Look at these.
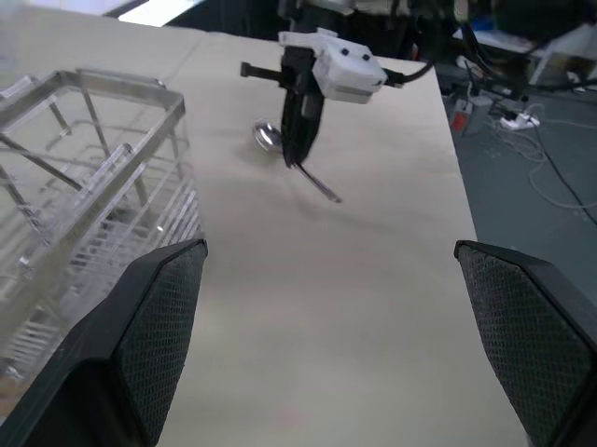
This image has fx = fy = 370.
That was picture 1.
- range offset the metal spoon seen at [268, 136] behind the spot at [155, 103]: 17.2 centimeters
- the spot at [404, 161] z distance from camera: 41.5 centimeters
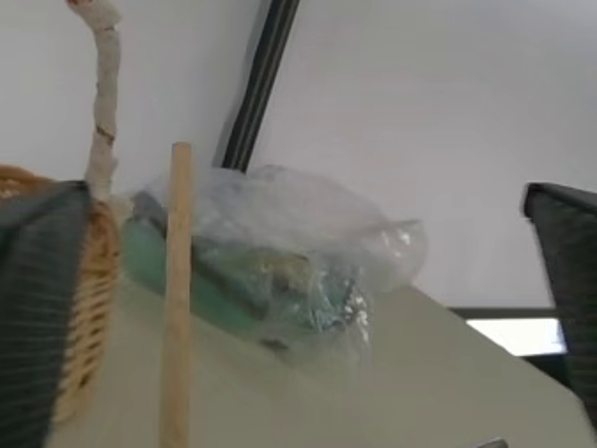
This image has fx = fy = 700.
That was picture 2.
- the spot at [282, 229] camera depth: 65.1 centimeters
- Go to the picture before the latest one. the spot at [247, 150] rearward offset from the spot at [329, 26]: 11.4 centimeters
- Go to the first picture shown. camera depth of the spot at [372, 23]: 28.1 centimeters
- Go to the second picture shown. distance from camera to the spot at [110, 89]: 43.8 centimeters
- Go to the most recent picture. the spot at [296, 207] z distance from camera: 72.1 centimeters
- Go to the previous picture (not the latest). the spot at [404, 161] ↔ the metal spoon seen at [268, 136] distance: 15.5 centimeters
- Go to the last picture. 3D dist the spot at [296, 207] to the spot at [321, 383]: 20.4 centimeters
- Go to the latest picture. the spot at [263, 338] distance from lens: 57.4 centimeters
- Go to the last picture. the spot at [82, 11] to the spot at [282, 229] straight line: 30.6 centimeters
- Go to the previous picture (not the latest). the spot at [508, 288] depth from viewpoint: 7.8 centimeters
